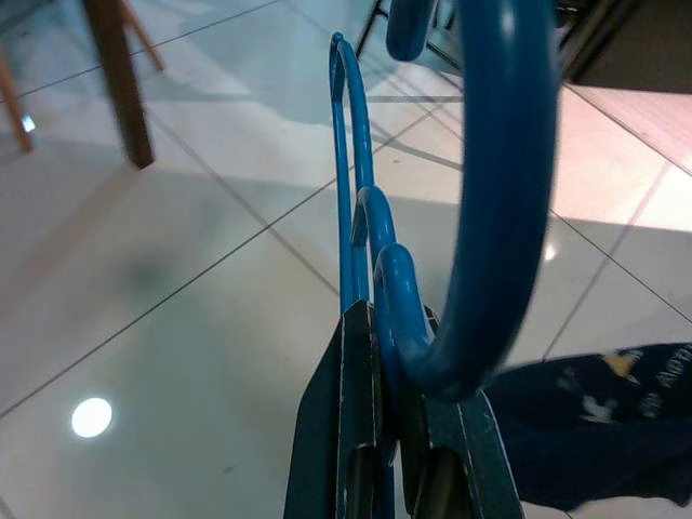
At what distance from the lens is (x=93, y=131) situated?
0.901 meters

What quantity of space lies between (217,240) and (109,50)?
14.03 inches

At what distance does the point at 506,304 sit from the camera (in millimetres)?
53

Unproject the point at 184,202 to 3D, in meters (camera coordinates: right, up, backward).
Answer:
(-0.325, 0.110, -0.868)

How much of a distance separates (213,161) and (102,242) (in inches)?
10.64

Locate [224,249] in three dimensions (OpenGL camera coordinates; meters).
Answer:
(-0.239, 0.018, -0.841)

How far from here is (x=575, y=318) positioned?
37.06 inches

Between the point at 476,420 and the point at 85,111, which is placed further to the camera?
the point at 85,111

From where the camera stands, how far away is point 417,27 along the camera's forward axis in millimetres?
101

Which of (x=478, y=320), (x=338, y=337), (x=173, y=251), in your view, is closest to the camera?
(x=478, y=320)

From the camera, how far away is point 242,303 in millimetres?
801

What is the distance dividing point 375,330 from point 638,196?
137.3 centimetres

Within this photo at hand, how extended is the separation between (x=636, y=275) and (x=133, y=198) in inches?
44.50

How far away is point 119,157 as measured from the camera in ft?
2.907

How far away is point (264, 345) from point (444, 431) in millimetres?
739

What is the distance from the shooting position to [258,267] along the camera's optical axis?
2.750 ft

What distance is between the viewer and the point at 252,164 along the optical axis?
0.946m

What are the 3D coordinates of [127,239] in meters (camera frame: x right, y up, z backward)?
(-0.414, 0.035, -0.817)

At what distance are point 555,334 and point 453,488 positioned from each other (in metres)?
0.947

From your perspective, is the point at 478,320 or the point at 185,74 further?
the point at 185,74

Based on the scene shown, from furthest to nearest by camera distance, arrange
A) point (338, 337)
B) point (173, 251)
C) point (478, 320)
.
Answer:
point (173, 251) > point (338, 337) > point (478, 320)

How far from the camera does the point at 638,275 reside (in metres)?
1.051
